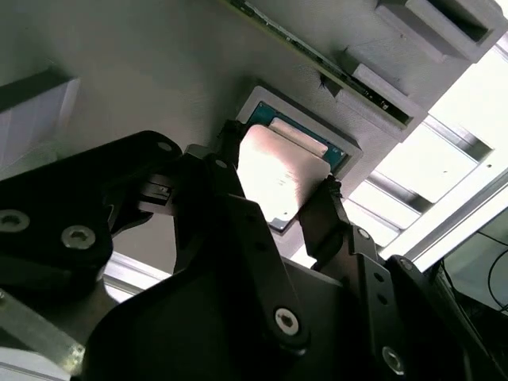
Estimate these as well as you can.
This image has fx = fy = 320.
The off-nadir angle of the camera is 33 deg.
